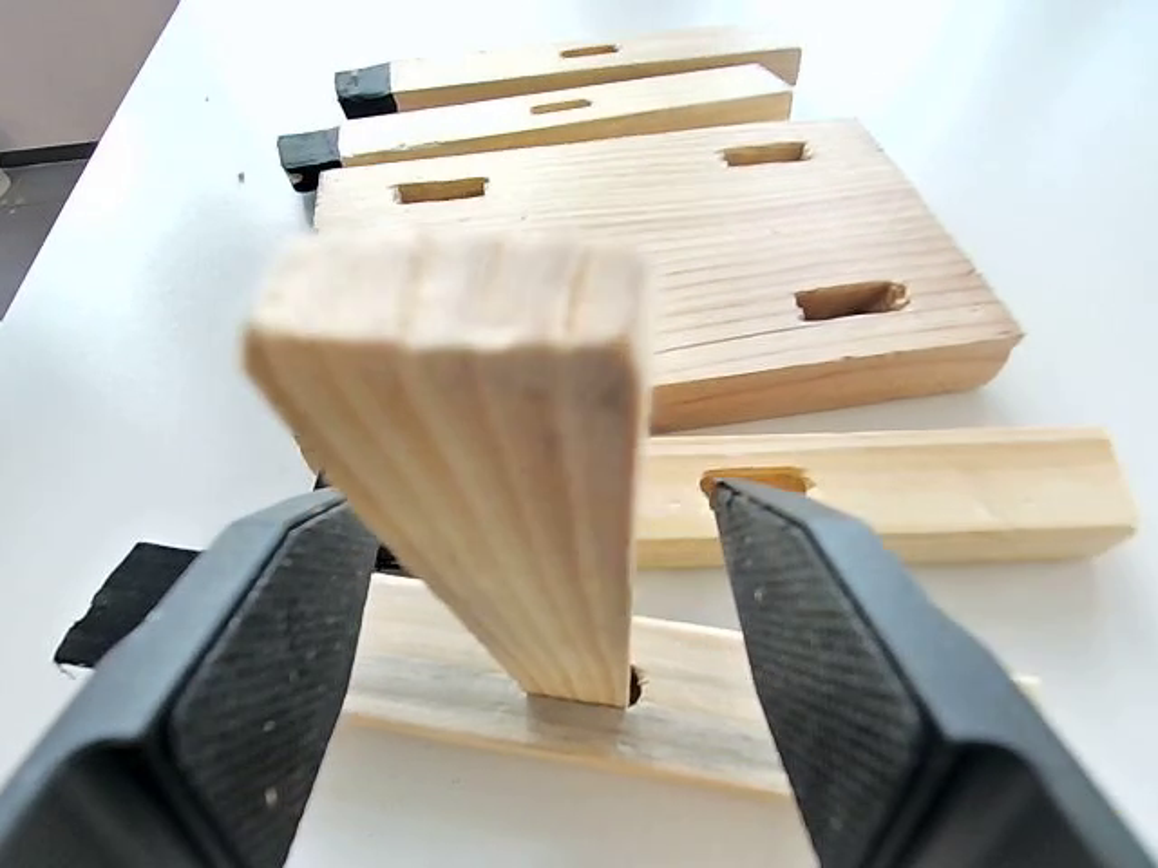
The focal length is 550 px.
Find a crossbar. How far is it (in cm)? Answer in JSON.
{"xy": [480, 436], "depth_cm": 4.8}
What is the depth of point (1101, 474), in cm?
15.5
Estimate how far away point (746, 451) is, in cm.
16.0
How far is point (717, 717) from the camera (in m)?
0.121
